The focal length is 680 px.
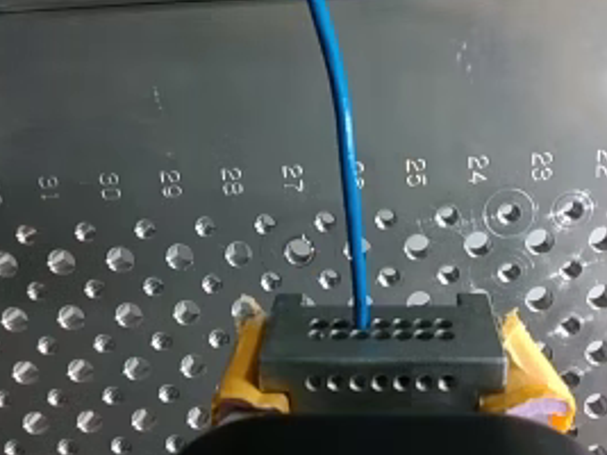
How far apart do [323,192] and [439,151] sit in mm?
40

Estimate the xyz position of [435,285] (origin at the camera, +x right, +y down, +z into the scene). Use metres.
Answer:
(0.044, 0.020, 0.227)

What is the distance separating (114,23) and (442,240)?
123 millimetres

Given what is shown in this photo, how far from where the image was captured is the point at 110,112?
0.742 ft

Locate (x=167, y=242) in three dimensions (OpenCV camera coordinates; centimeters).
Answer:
(-4.5, 0.5, 23.5)

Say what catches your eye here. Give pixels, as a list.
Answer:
- blue cable [344,123]

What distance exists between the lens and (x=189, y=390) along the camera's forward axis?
24.8 cm

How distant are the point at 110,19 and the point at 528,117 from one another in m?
0.133

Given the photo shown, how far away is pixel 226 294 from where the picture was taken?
9.34 inches

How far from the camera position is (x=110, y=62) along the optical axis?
222 mm

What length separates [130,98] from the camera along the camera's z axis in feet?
0.736

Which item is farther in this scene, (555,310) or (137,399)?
(137,399)

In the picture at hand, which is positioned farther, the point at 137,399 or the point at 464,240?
the point at 137,399

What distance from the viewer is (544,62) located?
0.673ft

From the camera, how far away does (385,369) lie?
0.110 meters

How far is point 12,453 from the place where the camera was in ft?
0.867

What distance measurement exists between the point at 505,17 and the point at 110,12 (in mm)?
120
